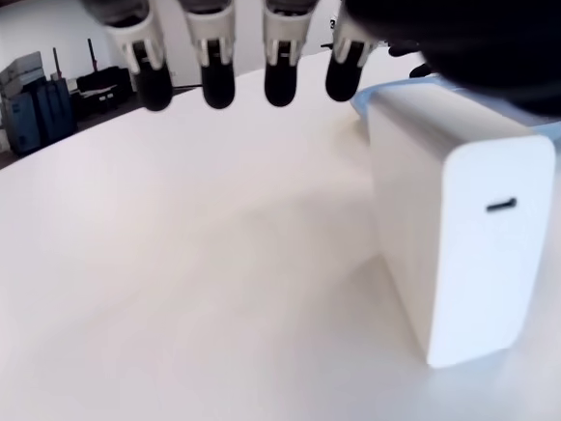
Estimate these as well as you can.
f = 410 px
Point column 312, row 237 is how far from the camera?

6.5 inches

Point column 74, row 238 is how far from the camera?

7.8 inches

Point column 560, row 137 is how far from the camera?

8.3 inches

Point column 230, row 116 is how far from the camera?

15.5 inches

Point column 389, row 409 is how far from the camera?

3.3 inches

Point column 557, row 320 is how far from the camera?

3.7 inches

